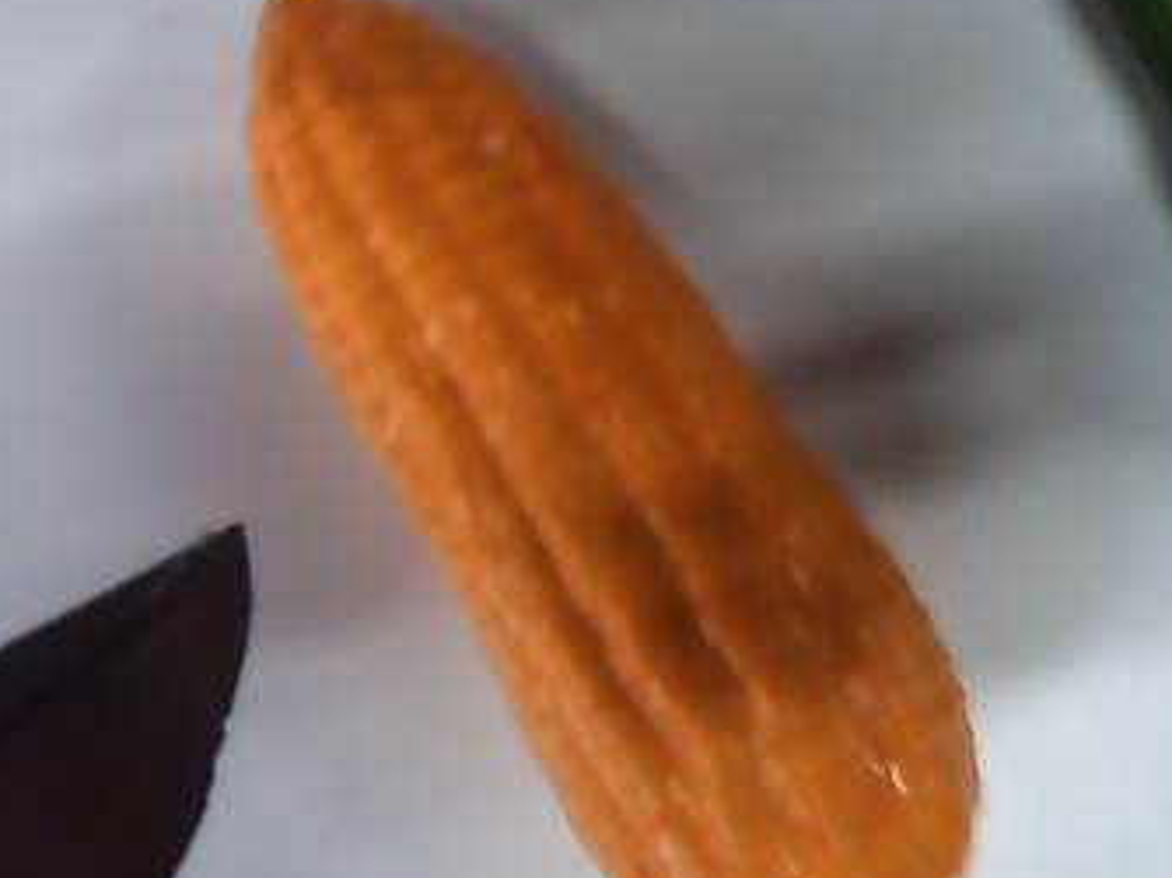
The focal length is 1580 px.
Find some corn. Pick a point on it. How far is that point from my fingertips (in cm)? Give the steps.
Where the fingertips would meet: pixel (792, 578), depth ≈ 13.3 cm
Corn: pixel (722, 666), depth ≈ 16.1 cm
Forward = object depth − fingertip depth = 16.1 − 13.3 = 2.8 cm
Right of the fingertips ≈ -0.7 cm
Down from the fingertips ≈ 1.5 cm
Straight-line distance = √(forward² + right² + down²) = √(2.8² + (-0.7)² + 1.5²) = 3.3 cm
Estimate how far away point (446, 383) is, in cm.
17.5
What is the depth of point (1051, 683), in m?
0.225
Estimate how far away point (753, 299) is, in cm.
22.9
